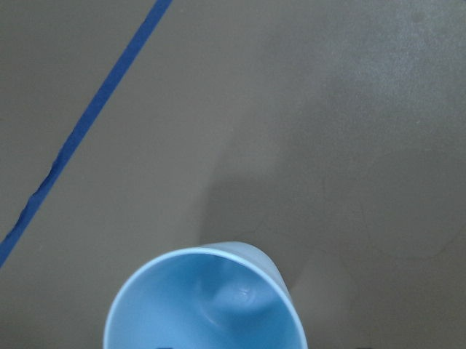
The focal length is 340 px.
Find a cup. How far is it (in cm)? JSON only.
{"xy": [214, 296], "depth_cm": 19.8}
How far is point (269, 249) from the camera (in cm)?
20.5
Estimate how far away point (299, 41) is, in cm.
21.1
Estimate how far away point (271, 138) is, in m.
0.209
